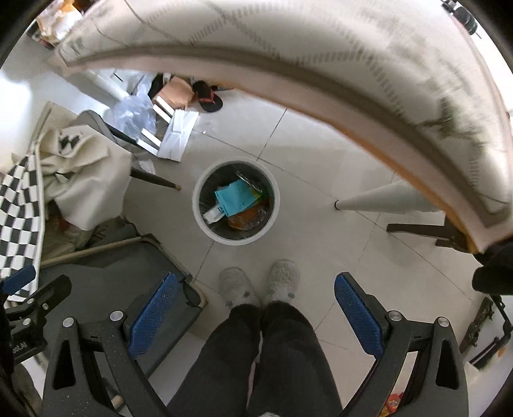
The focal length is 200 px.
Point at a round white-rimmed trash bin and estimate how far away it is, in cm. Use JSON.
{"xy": [220, 174], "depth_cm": 59.8}
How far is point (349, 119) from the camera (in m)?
0.133
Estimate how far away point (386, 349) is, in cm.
4.7
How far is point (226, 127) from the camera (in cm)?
81.3
